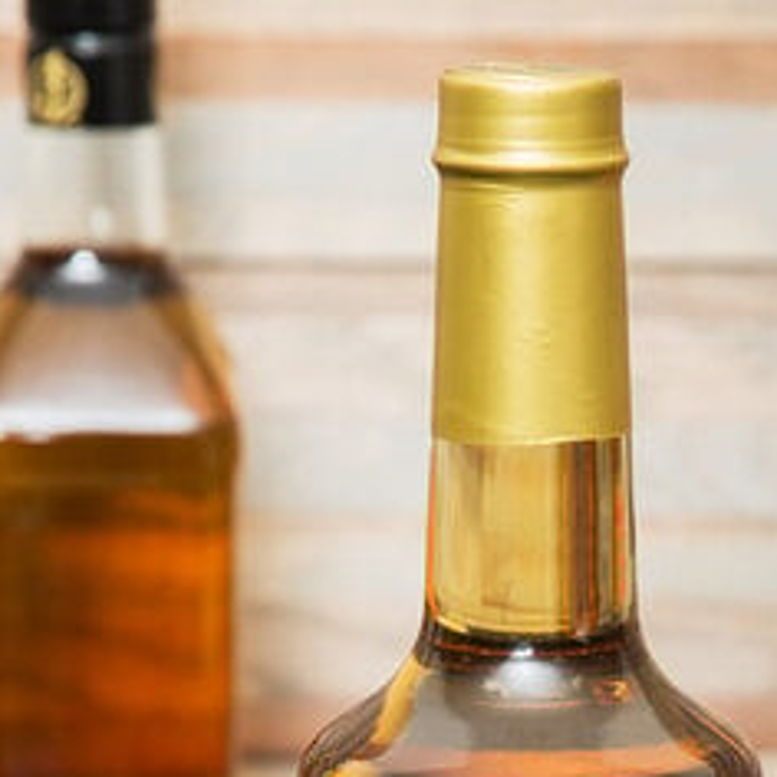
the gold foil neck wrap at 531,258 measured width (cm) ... 2.9
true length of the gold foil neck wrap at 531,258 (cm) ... 6.0
